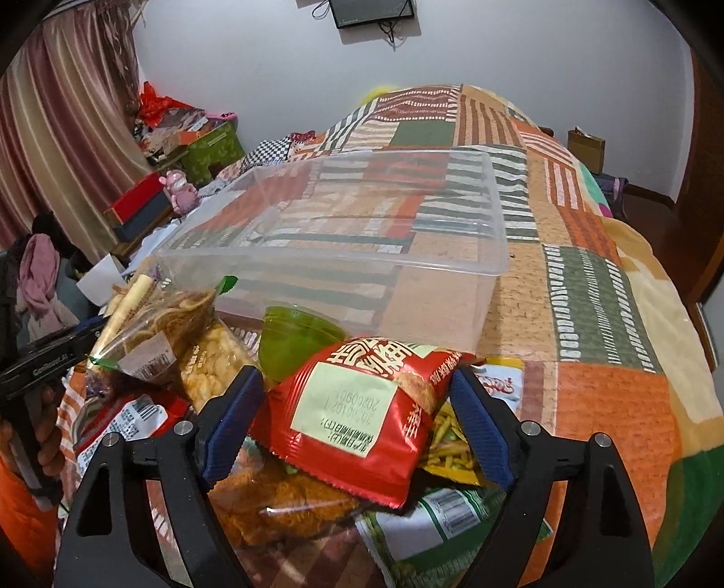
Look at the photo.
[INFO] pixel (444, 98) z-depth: 47 centimetres
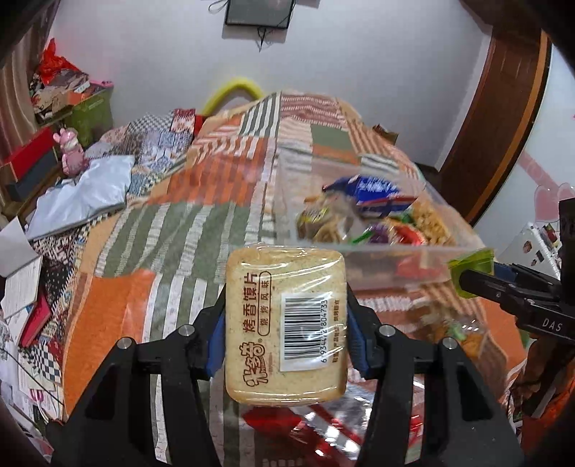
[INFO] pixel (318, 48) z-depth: 110 centimetres
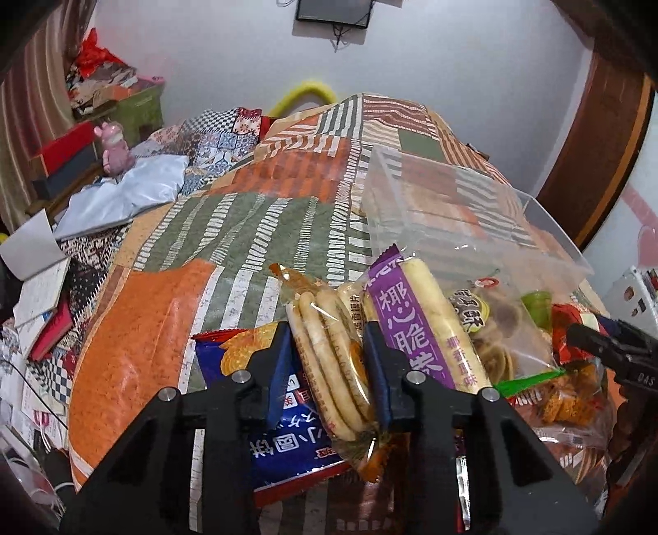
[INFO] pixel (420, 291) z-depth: 12 centimetres
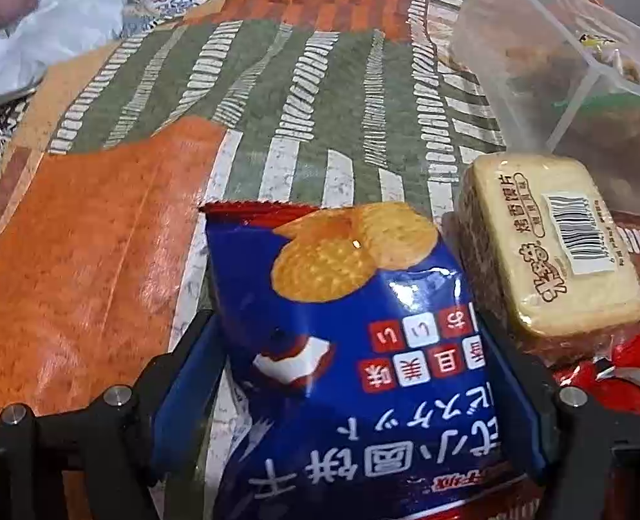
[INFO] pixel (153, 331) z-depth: 11 centimetres
